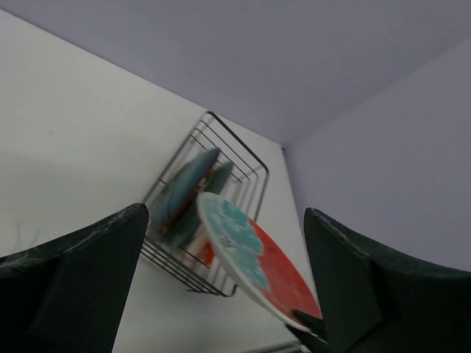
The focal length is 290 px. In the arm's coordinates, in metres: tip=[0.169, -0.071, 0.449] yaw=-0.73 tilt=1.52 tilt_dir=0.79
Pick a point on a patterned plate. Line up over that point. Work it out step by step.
Patterned plate: pixel (247, 253)
Where the gripper would land: (14, 317)
Offset right in the image ≈ 0.178 m
Offset up in the image ≈ 0.068 m
Image right, in the arm's axes = (cos(yaw), sin(yaw)) = (cos(-0.73), sin(-0.73)) = (0.745, -0.667)
Image up, in the arm's axes = (-sin(yaw), cos(yaw)) = (0.667, 0.745)
Move = offset right × image right + offset up × image up = 0.178 × (0.745, -0.667) + 0.068 × (0.667, 0.745) = (0.178, -0.068) m
New position = tip + move = (0.169, -0.071) + (0.178, -0.068) = (0.347, -0.139) m
Length of the move = √(0.178² + (-0.068)²) = 0.191 m
Lined up already (within 0.02 m)? 0.191 ≥ 0.02, so no
